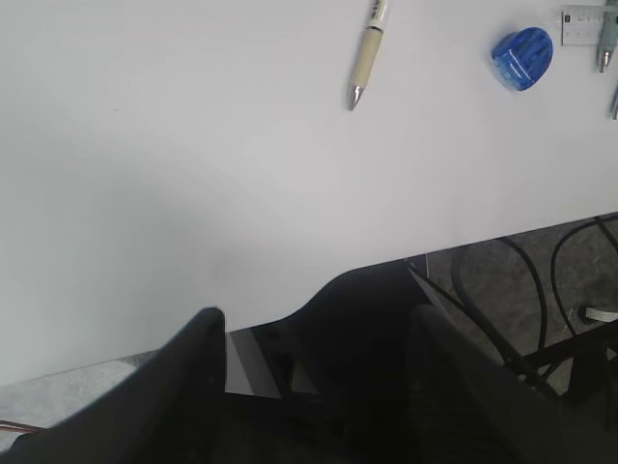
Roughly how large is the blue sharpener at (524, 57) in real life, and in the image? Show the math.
Real size ≈ 3.9 cm
Edges: (506, 35), (540, 77)
Size in the image = √((540 − 506)² + (77 − 35)²) = 54 px
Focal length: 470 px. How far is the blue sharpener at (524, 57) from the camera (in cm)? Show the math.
Depth = focal length × real size / size in the image = 470 × 3.9 / 54 = 33.9 cm
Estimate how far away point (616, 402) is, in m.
0.429
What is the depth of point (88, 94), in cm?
28.0
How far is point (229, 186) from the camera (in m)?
0.309
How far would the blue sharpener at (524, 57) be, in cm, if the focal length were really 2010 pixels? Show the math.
Depth = focal length × real size / size in the image = 2010 × 3.9 / 54 = 145.2 cm
